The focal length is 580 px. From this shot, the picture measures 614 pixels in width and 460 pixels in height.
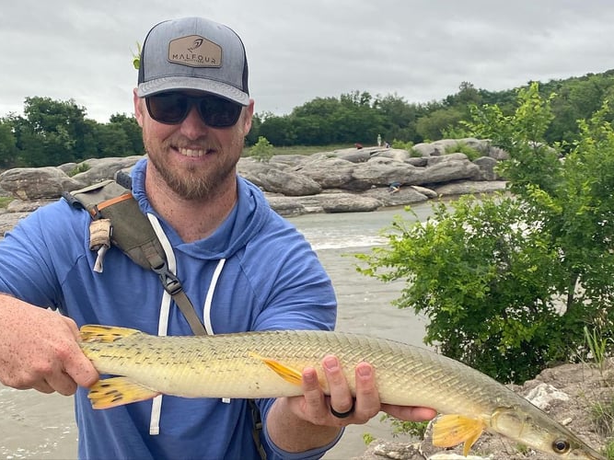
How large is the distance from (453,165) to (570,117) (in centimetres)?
2221

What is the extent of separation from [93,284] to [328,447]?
4.53 feet

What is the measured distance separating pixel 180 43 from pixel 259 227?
0.98 metres

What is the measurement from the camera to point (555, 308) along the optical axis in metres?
7.19

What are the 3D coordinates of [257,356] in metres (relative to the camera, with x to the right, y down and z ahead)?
(-0.21, 0.54, 2.51)

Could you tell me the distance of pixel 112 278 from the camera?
9.22ft

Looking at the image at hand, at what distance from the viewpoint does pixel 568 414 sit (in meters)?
4.87

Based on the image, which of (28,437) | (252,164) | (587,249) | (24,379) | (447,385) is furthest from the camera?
(252,164)

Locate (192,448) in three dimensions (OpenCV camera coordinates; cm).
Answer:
(-54, 103, 276)

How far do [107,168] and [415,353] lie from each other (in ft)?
160

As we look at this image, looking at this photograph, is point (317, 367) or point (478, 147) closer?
point (317, 367)

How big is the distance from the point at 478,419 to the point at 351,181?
4054 cm

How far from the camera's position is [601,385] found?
17.6 feet

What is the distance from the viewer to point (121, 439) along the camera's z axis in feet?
8.95

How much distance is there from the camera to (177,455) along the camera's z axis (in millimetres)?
2774

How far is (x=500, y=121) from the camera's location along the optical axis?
23.5ft

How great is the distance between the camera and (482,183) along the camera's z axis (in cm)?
4303

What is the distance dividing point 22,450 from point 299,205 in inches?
1134

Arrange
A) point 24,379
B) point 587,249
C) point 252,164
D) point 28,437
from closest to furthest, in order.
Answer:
point 24,379 → point 587,249 → point 28,437 → point 252,164

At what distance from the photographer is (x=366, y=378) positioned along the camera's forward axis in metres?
2.42

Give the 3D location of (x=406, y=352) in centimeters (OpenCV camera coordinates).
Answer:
(44, 55, 258)

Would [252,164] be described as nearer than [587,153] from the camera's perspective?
No

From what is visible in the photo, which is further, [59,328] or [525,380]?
[525,380]
